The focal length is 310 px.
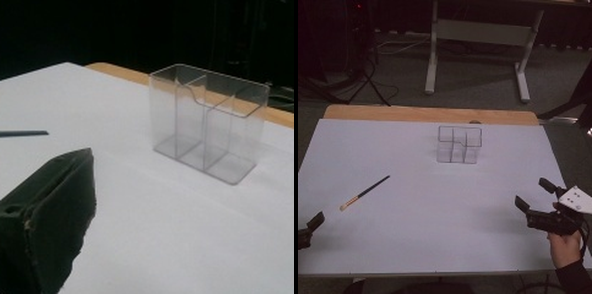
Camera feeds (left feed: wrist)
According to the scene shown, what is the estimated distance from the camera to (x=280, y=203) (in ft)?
1.010

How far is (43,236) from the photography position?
69mm

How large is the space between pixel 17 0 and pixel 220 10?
88.6 cm

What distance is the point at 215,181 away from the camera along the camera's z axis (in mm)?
347

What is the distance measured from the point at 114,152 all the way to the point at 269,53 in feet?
6.738

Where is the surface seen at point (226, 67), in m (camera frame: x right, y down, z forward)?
(0.465, -0.462, 1.755)

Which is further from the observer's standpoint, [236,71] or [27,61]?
[236,71]

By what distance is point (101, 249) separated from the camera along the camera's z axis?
0.276 metres

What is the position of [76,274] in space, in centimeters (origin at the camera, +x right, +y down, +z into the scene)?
(-5.6, 10.3, 25.6)

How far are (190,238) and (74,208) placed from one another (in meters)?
0.217

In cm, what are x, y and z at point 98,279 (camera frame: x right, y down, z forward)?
(-3.7, 10.5, 25.1)

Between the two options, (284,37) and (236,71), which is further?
(284,37)

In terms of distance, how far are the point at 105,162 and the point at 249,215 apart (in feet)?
0.603

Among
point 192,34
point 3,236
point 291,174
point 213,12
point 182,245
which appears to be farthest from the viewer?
point 192,34

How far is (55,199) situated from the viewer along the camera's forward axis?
0.074m

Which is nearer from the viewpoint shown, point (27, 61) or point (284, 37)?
point (27, 61)

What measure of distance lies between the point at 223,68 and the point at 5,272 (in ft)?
5.814

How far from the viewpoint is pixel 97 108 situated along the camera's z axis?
52.6 centimetres

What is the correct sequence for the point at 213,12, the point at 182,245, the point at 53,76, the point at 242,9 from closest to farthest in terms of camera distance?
the point at 182,245 < the point at 53,76 < the point at 213,12 < the point at 242,9

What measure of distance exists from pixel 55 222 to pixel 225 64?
5.802 ft

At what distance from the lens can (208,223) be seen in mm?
292

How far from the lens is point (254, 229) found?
0.921 ft

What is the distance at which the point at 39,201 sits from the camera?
0.228ft
